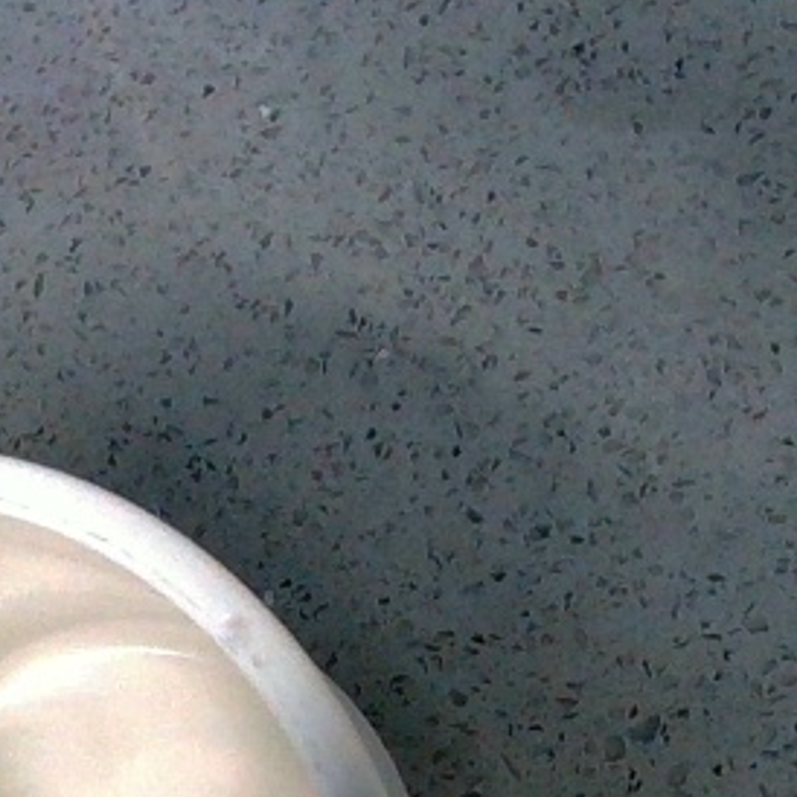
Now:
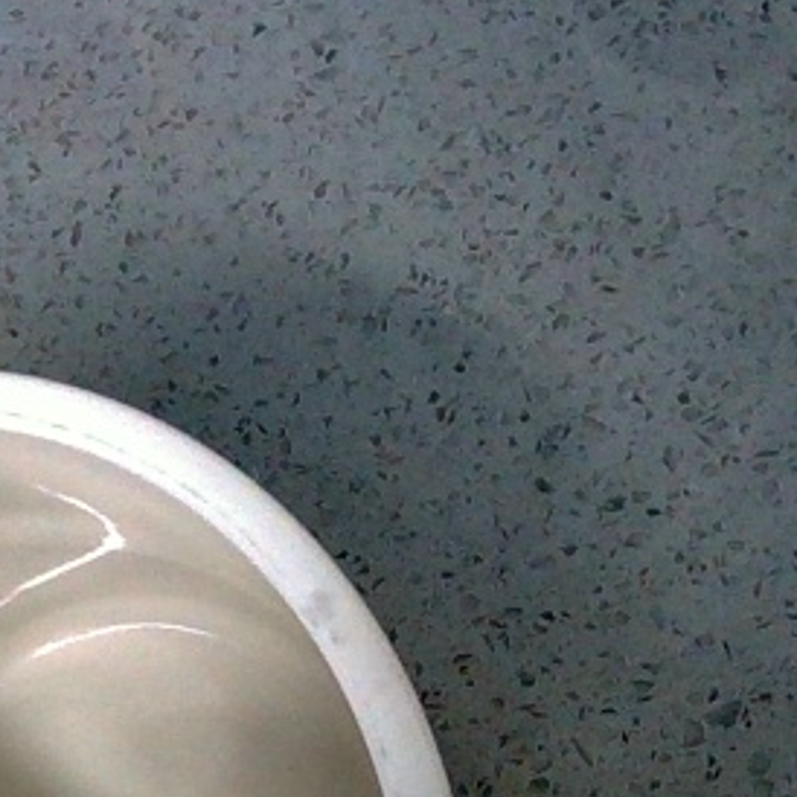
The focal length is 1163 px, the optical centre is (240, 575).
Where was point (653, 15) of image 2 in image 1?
[574, 74]
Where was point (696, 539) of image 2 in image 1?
[617, 565]
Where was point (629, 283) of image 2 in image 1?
[553, 324]
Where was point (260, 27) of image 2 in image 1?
[209, 89]
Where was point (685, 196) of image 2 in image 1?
[605, 242]
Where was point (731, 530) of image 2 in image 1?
[650, 556]
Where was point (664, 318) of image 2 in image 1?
[586, 357]
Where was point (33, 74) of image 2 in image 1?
out of view
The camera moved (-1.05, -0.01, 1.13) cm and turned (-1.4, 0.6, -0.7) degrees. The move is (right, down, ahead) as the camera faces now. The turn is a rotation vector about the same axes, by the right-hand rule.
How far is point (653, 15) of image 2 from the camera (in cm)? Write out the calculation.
Match in image 1: (574, 74)
Lens distortion: small
Corrected for the turn = (574, 74) rotated by (1.4, -0.6, 0.7) degrees = (571, 46)
Disparity in x = 571 - 653 = -82 px
Pixels from centre = 571 - 240 = 331 px
Depth = (focal length · move right - pixels from centre · move ahead) / disparity = (1163 · (-1.05) - 331 · 1.13) / (-82) = (-1221.15 - 374.03) / (-82) = -1595.18 / (-82) = 19.5 cm
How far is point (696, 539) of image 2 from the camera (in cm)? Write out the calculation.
Match in image 1: (617, 565)
Lens distortion: small
Corrected for the turn = (617, 565) rotated by (1.4, -0.6, 0.7) degrees = (604, 541)
Disparity in x = 604 - 696 = -92 px
Pixels from centre = 604 - 240 = 364 px
Depth = (focal length · move right - pixels from centre · move ahead) / disparity = (1163 · (-1.05) - 364 · 1.13) / (-92) = (-1221.15 - 411.32) / (-92) = -1632.47 / (-92) = 17.7 cm
